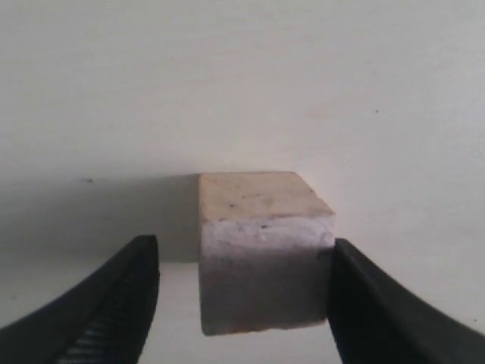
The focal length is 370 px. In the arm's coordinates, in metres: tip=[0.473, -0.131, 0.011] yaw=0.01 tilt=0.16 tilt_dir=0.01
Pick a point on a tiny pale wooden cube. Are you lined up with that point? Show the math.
Tiny pale wooden cube: pixel (268, 239)
Spot straight below the gripper: (246, 264)
Error right in the image ≈ 0.005 m
Error up in the image ≈ 0.014 m
Image right, in the arm's axes = (cos(yaw), sin(yaw)) = (cos(0.01), sin(0.01)) = (1.000, 0.010)
Image up, in the arm's axes = (-sin(yaw), cos(yaw)) = (-0.010, 1.000)
Move = error right * image right + error up * image up = 0.005 * (1.000, 0.010) + 0.014 * (-0.010, 1.000) = (0.005, 0.014) m
Goal = tip + move = (0.473, -0.131) + (0.005, 0.014) = (0.478, -0.117) m
Distance to move = sqrt(0.005^2 + 0.014^2) = 0.015 m
Lined up (within 0.02 m)? 0.015 < 0.02, so yes
